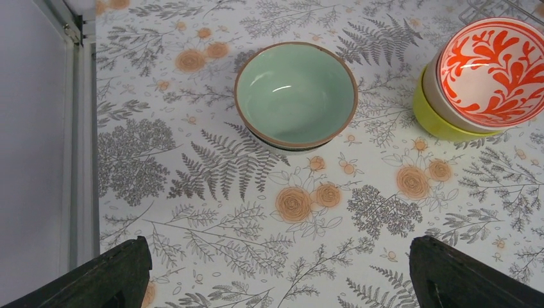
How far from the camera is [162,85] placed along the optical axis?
0.360 meters

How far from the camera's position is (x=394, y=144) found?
34.9cm

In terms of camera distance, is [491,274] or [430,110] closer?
[491,274]

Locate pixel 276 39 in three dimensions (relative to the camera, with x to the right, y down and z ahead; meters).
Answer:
(0.005, -0.167, 0.407)

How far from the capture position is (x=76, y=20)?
0.421m

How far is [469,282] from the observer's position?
0.066 metres

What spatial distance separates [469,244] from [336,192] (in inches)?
6.10

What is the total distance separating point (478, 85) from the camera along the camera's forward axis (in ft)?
1.074

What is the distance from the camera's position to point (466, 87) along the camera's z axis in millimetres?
328

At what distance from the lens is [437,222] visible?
31.0cm

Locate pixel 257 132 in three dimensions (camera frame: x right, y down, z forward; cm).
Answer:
(-1.4, -1.9, 25.6)

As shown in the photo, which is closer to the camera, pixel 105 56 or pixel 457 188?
pixel 457 188

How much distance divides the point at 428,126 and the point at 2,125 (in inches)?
18.31

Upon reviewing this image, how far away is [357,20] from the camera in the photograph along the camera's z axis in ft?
1.432

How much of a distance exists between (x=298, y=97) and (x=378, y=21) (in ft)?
0.782

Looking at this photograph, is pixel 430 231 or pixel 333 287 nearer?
pixel 333 287

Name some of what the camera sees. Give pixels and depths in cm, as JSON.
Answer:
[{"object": "table", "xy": [225, 212], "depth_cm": 29.8}, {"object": "mint bowl", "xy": [296, 93], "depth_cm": 31.4}, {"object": "yellow-green bowl", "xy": [437, 121], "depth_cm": 31.2}]

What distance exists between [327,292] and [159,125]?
265 millimetres
